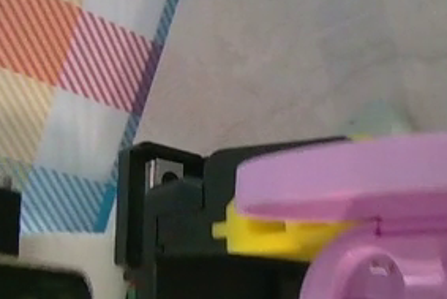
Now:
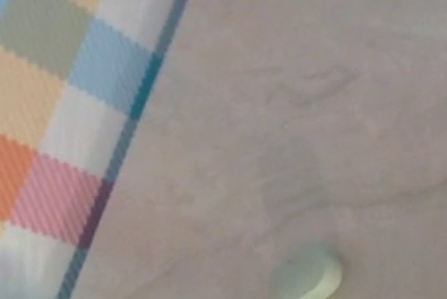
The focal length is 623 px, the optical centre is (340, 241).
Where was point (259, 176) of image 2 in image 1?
[318, 28]
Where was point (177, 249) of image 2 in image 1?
[231, 113]
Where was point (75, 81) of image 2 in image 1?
out of view
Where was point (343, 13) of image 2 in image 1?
out of view
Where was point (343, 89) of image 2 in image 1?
out of view
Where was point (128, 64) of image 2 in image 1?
out of view
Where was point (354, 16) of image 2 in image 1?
out of view
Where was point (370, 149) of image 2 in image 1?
out of view
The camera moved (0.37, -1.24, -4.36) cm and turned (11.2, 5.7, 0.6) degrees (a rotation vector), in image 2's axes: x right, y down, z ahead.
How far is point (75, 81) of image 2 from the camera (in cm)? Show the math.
In image 1: out of view, so can't triangulate
Depth by eye ≈ 72.6 cm
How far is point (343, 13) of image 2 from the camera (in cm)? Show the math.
In image 1: out of view, so can't triangulate
Depth by eye ≈ 55.8 cm
